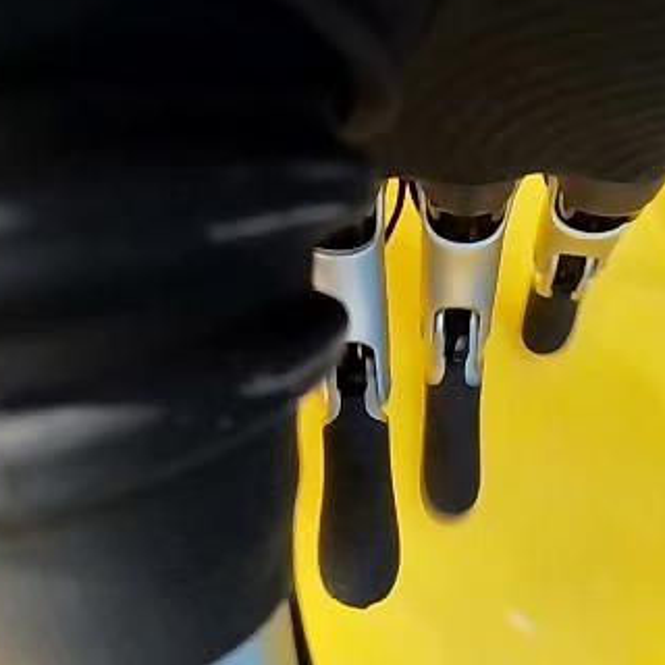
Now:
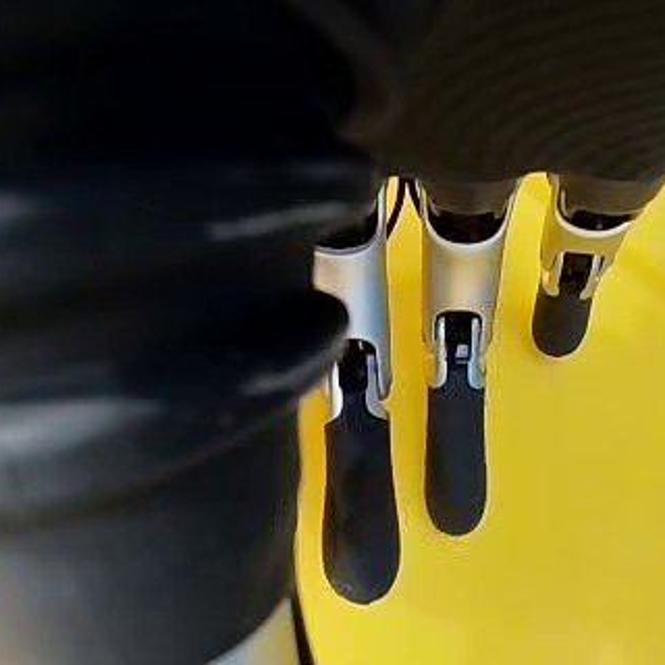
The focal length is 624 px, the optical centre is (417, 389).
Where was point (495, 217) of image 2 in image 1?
on the gripper
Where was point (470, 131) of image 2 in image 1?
on the gripper
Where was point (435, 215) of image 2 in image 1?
on the gripper
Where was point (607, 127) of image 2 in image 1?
on the gripper
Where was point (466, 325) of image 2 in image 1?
on the gripper
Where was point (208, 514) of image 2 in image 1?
on the gripper
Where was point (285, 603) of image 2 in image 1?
on the gripper
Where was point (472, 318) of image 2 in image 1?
on the gripper
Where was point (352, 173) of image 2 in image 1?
on the gripper
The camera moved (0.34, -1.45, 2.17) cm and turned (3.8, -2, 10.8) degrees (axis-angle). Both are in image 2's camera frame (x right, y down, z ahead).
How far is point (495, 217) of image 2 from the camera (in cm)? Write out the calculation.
Match in image 1: it moves with the camera, so can't triangulate
Estimated depth ≈ 11.7 cm
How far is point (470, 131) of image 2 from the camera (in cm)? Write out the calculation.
Match in image 1: it moves with the camera, so can't triangulate
Estimated depth ≈ 7.0 cm
